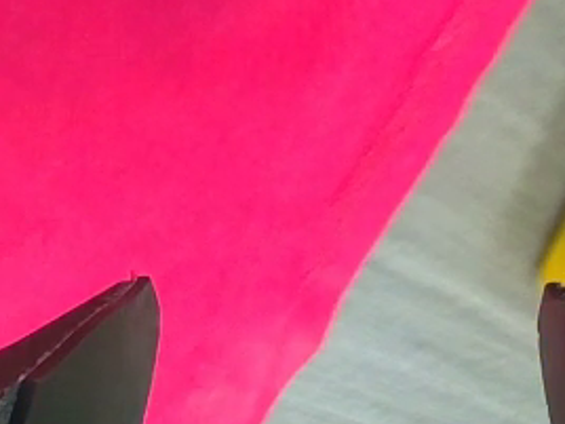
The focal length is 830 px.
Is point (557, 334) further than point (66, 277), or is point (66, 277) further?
point (66, 277)

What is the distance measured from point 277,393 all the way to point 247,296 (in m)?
0.037

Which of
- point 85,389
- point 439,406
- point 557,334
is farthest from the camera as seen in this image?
point 439,406

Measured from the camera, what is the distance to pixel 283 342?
0.236 metres

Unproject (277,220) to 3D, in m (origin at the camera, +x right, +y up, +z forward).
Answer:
(-0.001, -0.002, 0.219)

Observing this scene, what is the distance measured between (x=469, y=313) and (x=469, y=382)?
2.9cm

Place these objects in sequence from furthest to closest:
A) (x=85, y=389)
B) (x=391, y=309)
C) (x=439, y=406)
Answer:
1. (x=439, y=406)
2. (x=391, y=309)
3. (x=85, y=389)

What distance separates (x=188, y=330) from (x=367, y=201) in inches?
2.34

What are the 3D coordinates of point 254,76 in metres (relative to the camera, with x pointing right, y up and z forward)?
(-0.006, 0.033, 0.202)

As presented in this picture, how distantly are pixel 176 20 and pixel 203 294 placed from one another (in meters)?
0.071

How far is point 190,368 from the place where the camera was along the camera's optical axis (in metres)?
0.226

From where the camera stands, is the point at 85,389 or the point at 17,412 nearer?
the point at 17,412

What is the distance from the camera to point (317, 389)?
250 mm

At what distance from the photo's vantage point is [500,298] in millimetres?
269

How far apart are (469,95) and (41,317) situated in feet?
0.418

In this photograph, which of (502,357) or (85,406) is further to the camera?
(502,357)

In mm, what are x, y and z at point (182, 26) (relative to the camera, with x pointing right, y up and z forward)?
(-22, 42, 191)

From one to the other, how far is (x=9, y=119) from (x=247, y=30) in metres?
0.057

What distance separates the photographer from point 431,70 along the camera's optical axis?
22.2 cm

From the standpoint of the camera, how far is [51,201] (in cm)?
19.4

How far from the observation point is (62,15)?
0.590 feet

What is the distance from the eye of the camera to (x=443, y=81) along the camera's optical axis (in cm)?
22.4

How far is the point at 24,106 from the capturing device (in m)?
0.184
